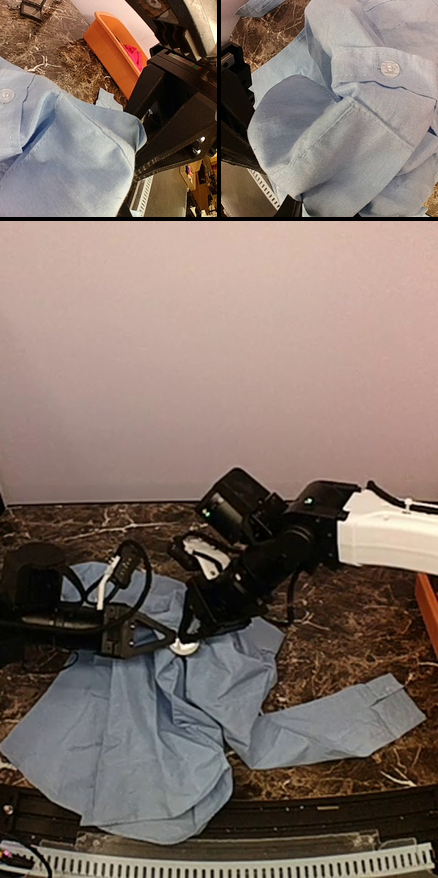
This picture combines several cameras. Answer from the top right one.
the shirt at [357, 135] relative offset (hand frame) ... 0.018 meters right, 0.048 meters up, 0.007 meters back.
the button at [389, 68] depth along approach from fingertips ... 0.019 meters.
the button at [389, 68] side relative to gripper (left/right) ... Right.
